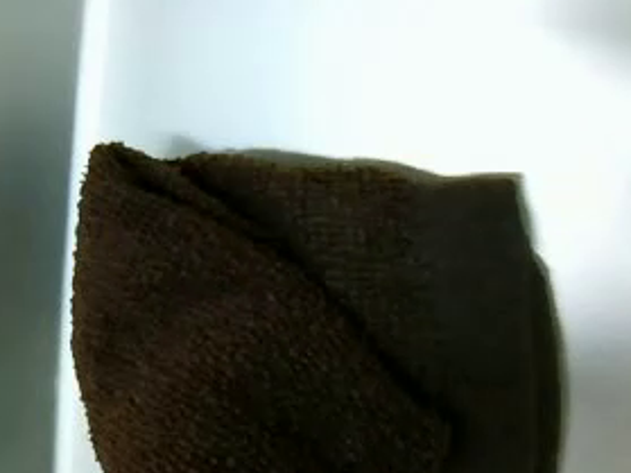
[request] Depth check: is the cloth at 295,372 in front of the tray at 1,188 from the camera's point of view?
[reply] Yep.
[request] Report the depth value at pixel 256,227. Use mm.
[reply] 140 mm.
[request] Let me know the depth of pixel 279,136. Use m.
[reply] 0.147 m.
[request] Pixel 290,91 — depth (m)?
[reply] 0.145 m.
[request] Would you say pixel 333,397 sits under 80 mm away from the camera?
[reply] Nope.
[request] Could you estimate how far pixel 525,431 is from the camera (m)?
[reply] 0.133 m.
